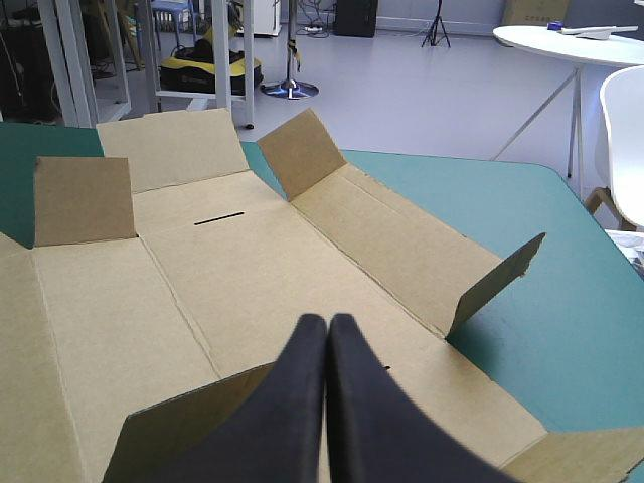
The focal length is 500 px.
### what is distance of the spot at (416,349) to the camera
416 mm.

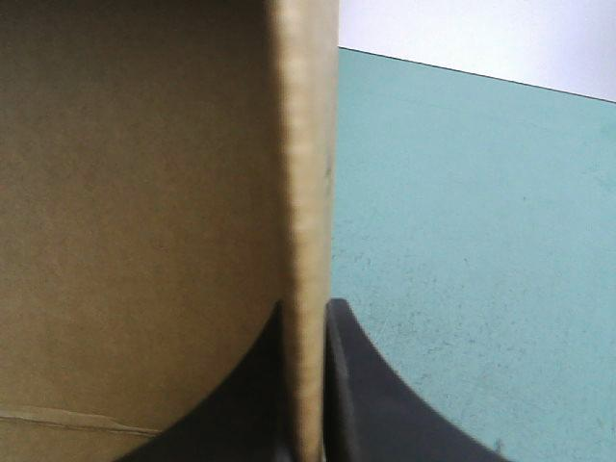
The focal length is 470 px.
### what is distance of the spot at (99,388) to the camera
195 mm.

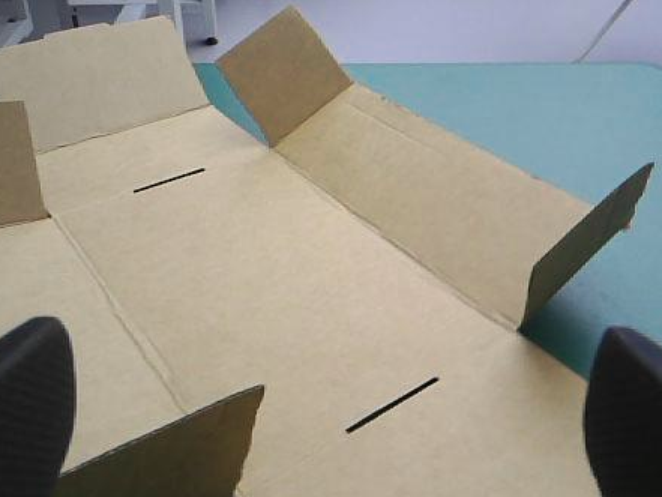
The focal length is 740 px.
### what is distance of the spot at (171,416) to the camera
384 mm.

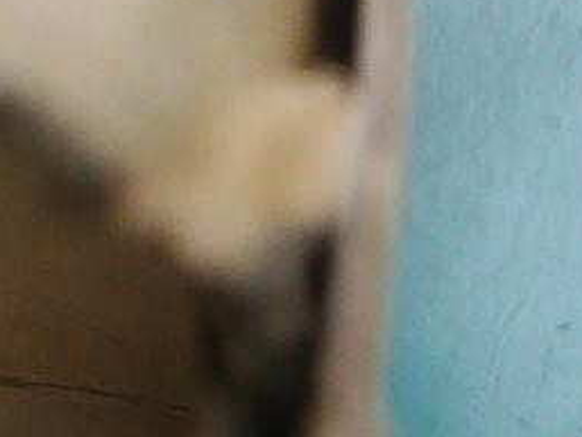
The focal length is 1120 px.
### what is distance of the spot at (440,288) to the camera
294 mm.

